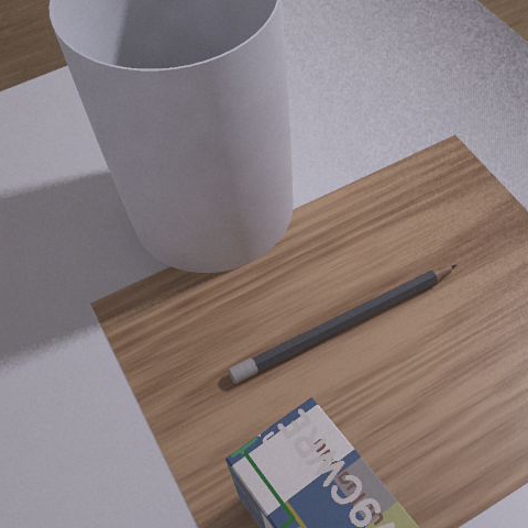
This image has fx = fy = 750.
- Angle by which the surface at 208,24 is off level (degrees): 89°
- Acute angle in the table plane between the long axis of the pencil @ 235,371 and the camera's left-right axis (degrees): 26°
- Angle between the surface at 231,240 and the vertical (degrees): 2°
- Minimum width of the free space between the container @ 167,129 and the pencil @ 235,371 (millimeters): 60 mm
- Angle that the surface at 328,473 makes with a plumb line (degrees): 90°
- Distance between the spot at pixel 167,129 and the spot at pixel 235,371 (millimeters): 133 mm
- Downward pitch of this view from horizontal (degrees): 55°
